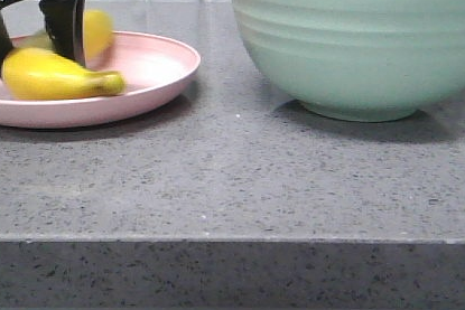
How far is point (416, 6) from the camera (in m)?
0.293
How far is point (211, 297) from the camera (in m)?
0.262
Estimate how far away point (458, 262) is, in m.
0.253
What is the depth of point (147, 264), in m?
0.255
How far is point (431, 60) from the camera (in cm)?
31.4
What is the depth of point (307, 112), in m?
0.393
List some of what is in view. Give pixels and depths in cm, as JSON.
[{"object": "green bowl", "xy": [345, 37], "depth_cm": 30.7}]
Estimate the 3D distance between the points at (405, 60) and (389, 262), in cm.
12.1
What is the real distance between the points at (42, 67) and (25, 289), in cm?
14.7
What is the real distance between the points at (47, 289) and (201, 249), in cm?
7.6
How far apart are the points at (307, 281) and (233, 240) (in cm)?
4.1
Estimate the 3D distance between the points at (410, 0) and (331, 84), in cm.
6.6
